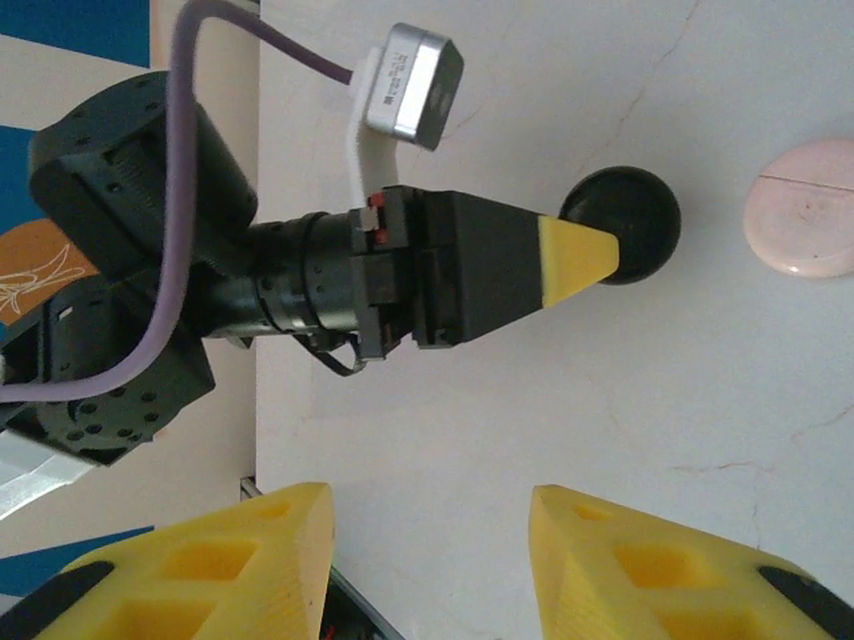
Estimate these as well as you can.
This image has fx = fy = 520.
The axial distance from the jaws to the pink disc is 12 cm.
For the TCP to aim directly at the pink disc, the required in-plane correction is 13 cm to the right and 2 cm up.
